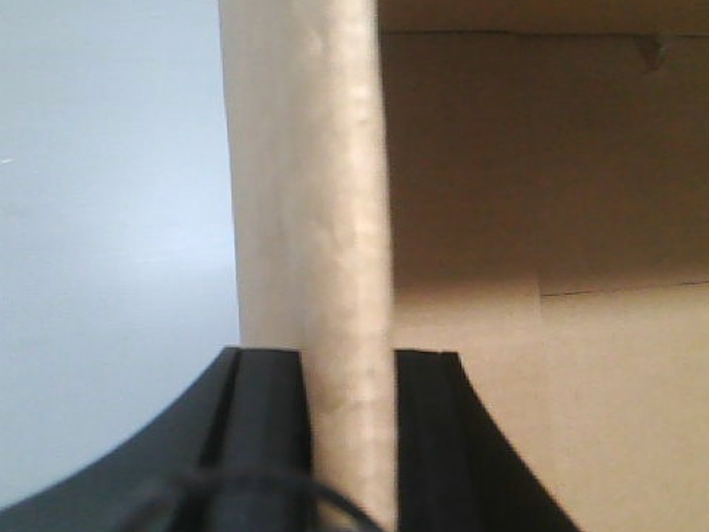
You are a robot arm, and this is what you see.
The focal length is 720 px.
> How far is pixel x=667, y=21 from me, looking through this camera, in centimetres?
Somewhere near 36.3 centimetres.
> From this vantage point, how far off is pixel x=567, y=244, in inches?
13.8 inches from the camera.
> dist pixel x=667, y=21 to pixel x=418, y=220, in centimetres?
I'd say 16.4 centimetres.
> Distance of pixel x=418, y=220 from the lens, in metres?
Roughly 0.333 metres from the viewpoint.
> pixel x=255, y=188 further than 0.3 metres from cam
no
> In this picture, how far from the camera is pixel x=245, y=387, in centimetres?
Its depth is about 9.8 centimetres.
